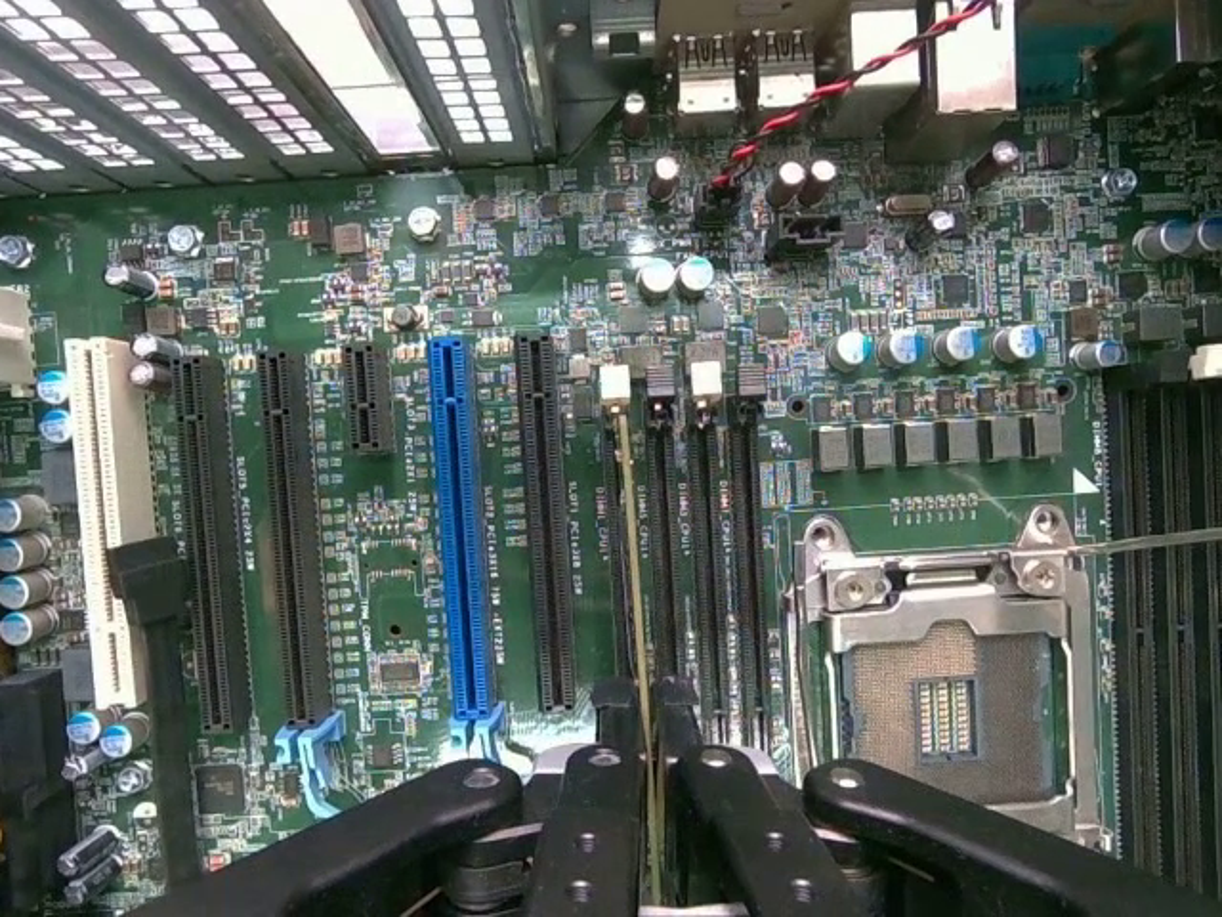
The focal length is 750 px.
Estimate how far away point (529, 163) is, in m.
0.185
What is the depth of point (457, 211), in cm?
18.5
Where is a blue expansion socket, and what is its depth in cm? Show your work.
Position in the image: (478, 715)
Opposite edges: (451, 336), (477, 736)
Apparent size = sqrt((477 - 451)^2 + (736 - 336)^2) = 401 px
Physical size: about 9.4 cm
Depth = focal length * physical size / apparent size = 750 * 9.4 / 401 = 17.6 cm
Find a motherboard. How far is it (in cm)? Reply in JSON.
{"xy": [461, 428], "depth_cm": 17.7}
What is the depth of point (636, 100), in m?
0.173
